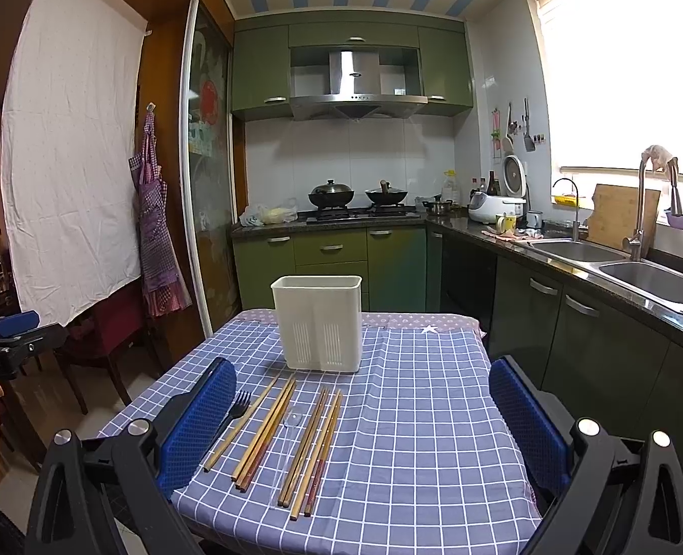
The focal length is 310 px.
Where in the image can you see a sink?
(648, 281)

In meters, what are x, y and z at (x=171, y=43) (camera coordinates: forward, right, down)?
(1.088, -0.907, -1.208)

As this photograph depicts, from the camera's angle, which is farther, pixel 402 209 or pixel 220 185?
pixel 402 209

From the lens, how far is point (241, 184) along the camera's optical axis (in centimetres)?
221.5

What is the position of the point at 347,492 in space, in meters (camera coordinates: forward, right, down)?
(0.286, 0.003, 0.238)

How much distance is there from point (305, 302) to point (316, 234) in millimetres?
1505

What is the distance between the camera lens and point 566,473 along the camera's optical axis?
0.168ft

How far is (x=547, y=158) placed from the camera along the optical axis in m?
1.355

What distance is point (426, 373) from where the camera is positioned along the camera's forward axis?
0.501 m

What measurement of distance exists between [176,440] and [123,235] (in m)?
1.508

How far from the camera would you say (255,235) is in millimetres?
1948

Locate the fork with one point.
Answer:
(237,410)

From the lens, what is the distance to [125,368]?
1745 mm

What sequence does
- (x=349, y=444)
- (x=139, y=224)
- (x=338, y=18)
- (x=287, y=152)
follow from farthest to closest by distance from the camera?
1. (x=287, y=152)
2. (x=338, y=18)
3. (x=139, y=224)
4. (x=349, y=444)

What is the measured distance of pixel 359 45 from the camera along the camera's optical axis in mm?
1768

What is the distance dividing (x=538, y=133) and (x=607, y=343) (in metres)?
1.383

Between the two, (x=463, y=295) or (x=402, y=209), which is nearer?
(x=463, y=295)

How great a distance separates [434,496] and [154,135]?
1714mm

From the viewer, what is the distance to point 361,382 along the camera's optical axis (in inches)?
19.41

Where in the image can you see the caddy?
[318, 326]
